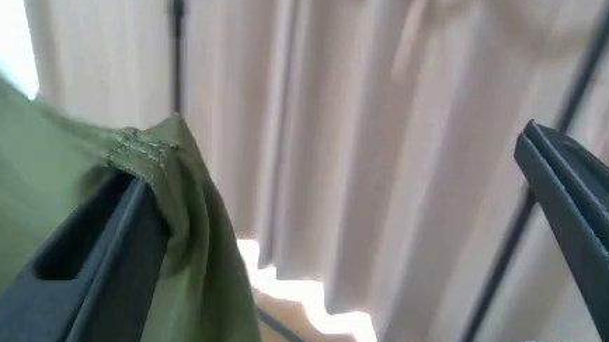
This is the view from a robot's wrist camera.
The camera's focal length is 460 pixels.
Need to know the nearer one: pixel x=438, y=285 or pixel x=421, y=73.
Pixel x=421, y=73.
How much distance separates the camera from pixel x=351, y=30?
86.1 cm.
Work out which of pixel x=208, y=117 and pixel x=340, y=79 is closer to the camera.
Pixel x=340, y=79.
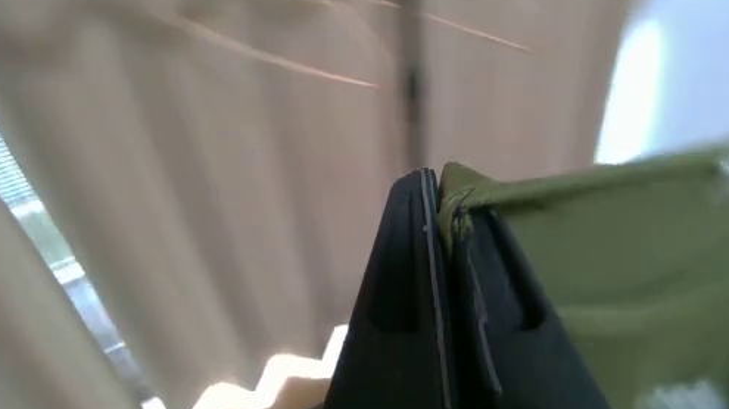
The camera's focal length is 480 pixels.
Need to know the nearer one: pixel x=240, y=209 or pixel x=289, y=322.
Pixel x=240, y=209.
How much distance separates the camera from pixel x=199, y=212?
91.1 cm.
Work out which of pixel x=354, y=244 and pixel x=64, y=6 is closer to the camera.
Pixel x=64, y=6.
